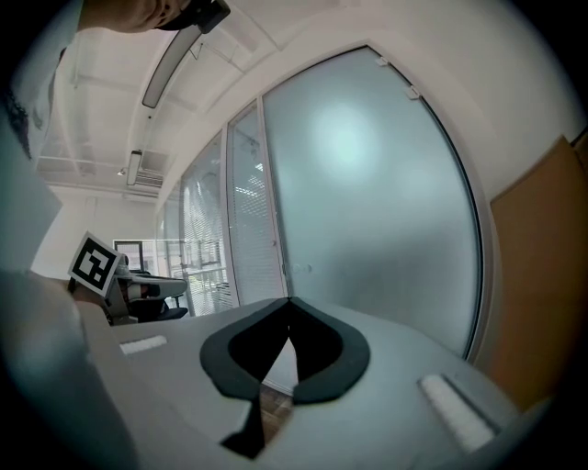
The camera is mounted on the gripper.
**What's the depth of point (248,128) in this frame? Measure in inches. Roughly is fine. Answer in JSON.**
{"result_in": 33}

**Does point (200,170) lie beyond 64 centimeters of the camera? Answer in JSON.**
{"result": true}

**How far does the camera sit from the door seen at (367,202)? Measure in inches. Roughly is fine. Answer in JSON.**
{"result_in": 19}

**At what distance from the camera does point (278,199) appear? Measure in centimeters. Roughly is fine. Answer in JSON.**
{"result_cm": 70}

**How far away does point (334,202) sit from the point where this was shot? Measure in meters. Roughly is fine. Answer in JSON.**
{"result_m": 0.56}

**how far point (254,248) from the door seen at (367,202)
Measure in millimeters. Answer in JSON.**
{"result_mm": 618}

